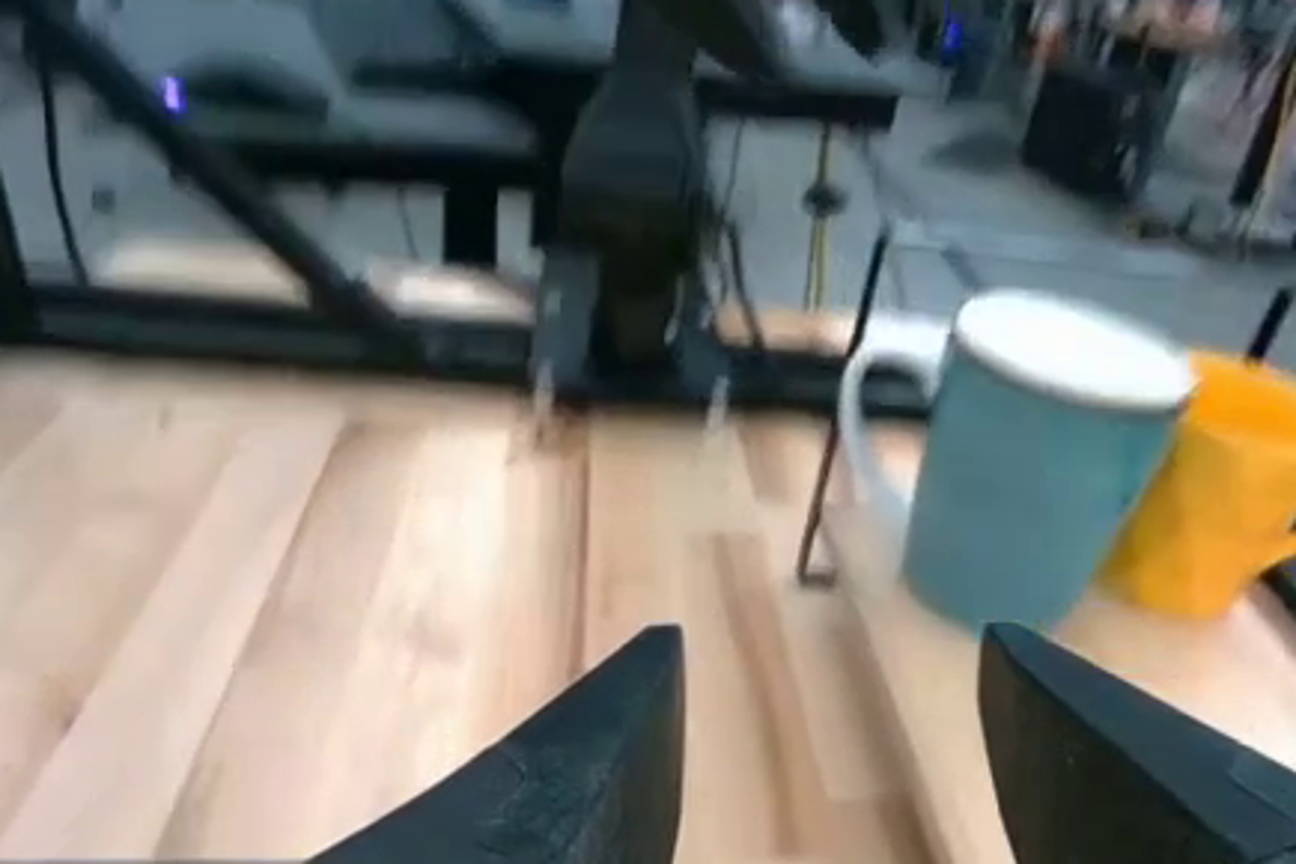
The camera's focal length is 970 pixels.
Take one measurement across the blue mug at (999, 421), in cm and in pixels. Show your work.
Real size ≈ 13.7 cm
Edges: (915, 591), (1061, 298)
Size in the image = √((1061 − 915)² + (591 − 298)²) = 327 px
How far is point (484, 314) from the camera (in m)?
0.65
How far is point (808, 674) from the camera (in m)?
0.43
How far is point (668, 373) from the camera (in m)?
0.60
